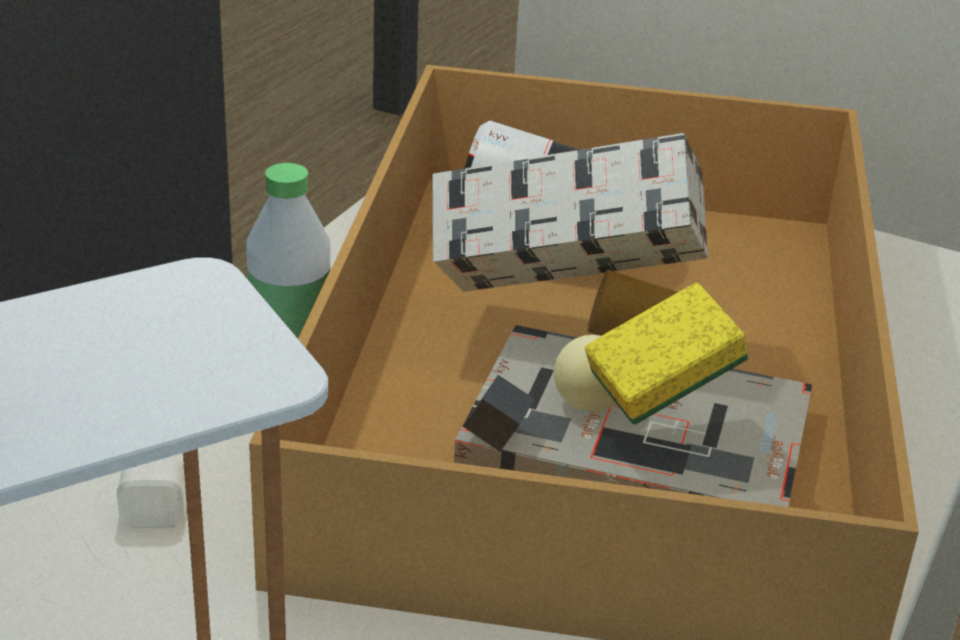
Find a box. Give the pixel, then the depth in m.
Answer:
(570, 214), 1.115 m

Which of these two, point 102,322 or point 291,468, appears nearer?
point 102,322

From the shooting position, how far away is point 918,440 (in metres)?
1.144

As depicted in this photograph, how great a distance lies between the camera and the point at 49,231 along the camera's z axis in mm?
1530

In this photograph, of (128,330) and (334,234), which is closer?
(128,330)

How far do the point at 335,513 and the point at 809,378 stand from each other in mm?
456

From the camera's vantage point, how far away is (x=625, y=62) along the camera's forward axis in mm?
1634

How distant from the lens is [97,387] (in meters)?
0.622

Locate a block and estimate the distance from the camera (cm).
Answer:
(499, 413), 104.4 cm

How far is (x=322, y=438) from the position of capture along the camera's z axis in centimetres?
109.1

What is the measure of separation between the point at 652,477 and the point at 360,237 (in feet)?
0.956

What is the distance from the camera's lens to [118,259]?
5.413 feet

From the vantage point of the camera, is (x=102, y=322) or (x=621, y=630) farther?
(x=621, y=630)

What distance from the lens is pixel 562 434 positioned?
1.082 meters

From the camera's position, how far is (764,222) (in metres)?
1.423

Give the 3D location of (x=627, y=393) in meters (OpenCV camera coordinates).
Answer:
(0.100, 0.050, 1.013)

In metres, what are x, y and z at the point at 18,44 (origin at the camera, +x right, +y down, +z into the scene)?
(-0.436, -0.260, 1.411)

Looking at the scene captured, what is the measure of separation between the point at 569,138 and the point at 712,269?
19.3 cm

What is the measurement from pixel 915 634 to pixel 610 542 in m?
1.044
